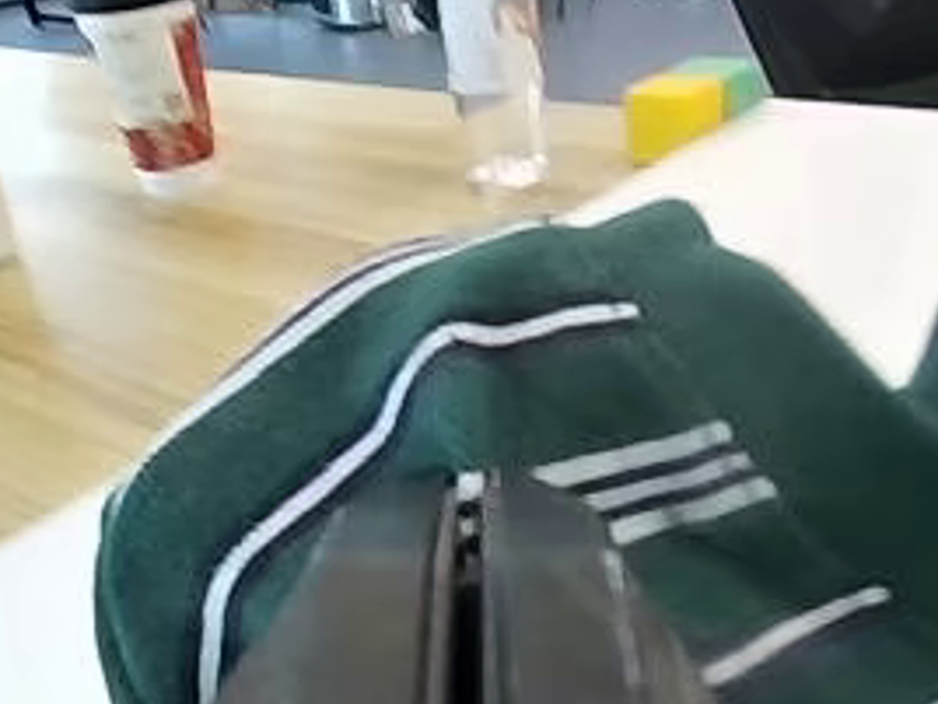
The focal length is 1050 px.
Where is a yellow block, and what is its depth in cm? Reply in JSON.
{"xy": [670, 106], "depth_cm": 64.0}
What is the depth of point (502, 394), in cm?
10.2
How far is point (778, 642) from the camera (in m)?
0.106
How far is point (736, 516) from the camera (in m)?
0.106
